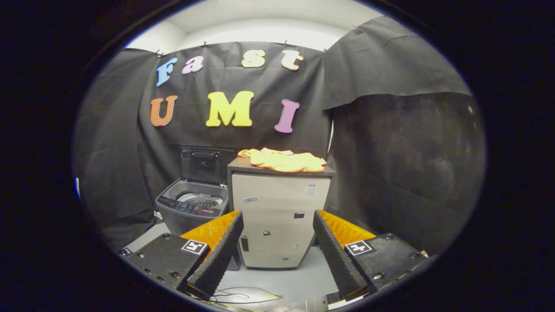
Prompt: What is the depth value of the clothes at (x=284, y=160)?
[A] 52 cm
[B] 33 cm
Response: A

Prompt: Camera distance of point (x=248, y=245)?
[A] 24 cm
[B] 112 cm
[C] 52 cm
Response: C

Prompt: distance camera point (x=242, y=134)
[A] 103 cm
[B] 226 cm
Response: A

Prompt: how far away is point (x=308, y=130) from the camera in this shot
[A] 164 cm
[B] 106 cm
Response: B

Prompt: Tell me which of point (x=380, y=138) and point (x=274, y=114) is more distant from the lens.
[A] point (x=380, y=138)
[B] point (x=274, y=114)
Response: B

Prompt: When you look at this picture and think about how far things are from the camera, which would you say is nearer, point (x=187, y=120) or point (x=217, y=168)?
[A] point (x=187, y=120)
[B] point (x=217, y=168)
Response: B

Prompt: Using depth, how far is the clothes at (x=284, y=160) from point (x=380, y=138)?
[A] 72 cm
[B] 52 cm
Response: B

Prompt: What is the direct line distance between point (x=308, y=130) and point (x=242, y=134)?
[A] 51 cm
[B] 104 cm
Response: A

